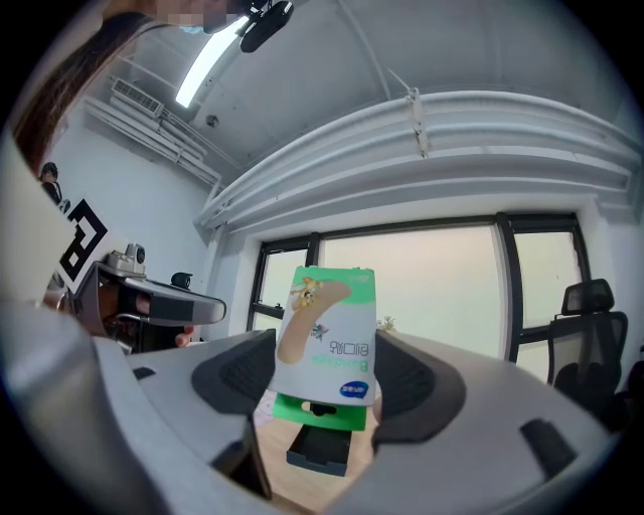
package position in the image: (x=328, y=333)
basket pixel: No basket in this image
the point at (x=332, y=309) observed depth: 0.099 m
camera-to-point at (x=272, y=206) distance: 1.621 m
